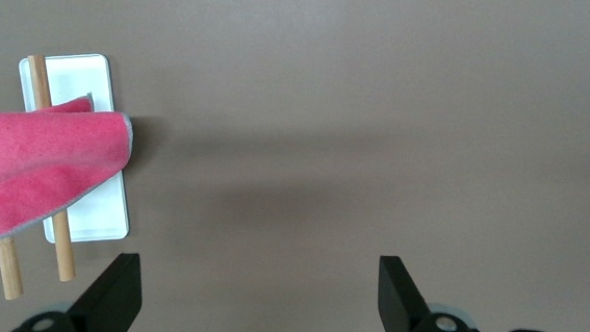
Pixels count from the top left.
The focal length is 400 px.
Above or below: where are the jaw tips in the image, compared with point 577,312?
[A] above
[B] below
[A]
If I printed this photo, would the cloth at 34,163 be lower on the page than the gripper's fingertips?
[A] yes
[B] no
[B]
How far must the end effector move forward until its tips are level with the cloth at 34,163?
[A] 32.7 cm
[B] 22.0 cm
[B]
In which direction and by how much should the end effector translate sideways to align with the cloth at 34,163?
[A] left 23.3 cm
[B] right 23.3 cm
[A]
